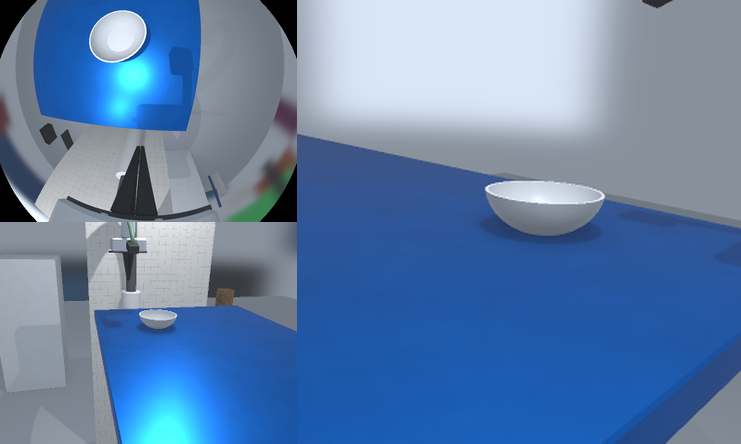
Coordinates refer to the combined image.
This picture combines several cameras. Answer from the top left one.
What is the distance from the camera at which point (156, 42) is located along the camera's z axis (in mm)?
169

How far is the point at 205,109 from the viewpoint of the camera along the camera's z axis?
1.23 m

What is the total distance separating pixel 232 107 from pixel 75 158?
79.57 inches

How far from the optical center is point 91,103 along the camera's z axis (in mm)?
226

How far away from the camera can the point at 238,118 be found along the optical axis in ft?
4.22

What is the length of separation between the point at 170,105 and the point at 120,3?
0.29 metres

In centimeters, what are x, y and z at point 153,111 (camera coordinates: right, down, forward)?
(1.2, 0.1, 23.2)

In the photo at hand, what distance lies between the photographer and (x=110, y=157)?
1.560ft

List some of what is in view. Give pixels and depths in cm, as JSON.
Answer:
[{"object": "bowl", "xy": [117, 36], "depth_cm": 15.9}]

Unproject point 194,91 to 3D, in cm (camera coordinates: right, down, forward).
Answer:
(10.9, -4.8, 21.0)

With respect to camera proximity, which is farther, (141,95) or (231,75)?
(231,75)

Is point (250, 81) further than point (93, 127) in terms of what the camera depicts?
Yes

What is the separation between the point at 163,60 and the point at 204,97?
121.3 cm

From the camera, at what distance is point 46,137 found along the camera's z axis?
1211mm

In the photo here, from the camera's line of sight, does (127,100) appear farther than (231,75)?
No

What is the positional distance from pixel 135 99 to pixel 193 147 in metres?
1.69

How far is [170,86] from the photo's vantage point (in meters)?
0.21

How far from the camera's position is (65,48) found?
15.9 centimetres
